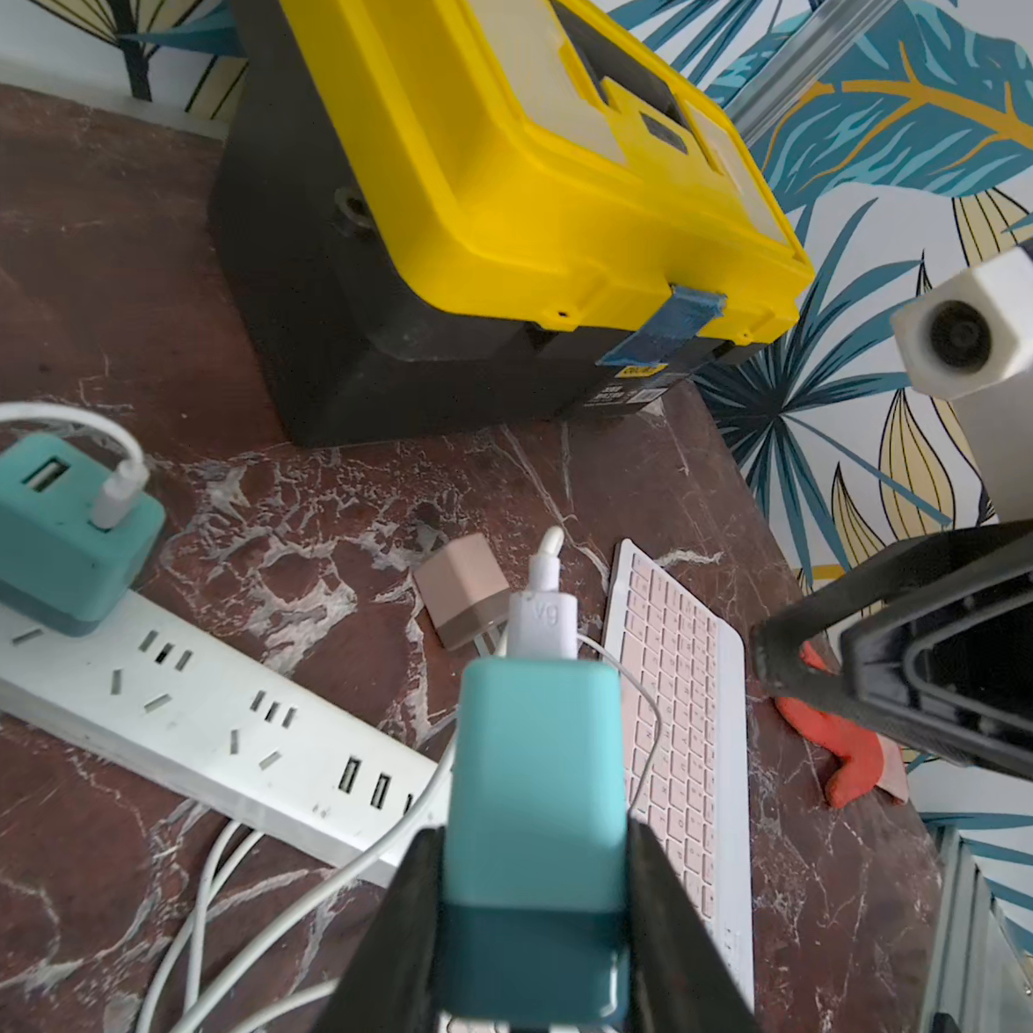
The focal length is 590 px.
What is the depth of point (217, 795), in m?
0.201
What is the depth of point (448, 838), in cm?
8.3
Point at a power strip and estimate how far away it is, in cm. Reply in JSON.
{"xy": [147, 692], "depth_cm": 19.4}
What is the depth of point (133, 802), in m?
0.202
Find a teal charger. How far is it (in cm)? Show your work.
Location: (59, 567)
Edge pixels: (7, 605), (96, 461)
Apparent size = √((96 − 7)² + (605 − 461)²) = 169 px
Real size ≈ 4.9 cm
Depth = focal length × real size ÷ apparent size = 590 × 4.9 ÷ 169 = 17.1 cm
